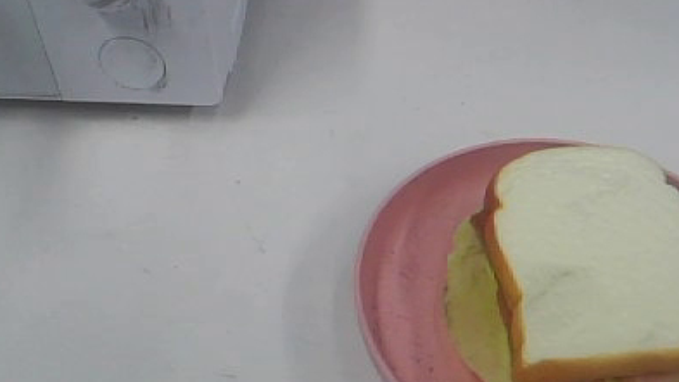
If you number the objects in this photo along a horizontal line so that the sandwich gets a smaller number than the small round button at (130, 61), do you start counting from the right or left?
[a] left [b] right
[b] right
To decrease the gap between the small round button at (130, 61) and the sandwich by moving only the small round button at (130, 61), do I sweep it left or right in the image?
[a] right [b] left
[a] right
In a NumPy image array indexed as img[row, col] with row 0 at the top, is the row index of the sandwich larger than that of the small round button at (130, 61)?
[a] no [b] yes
[b] yes
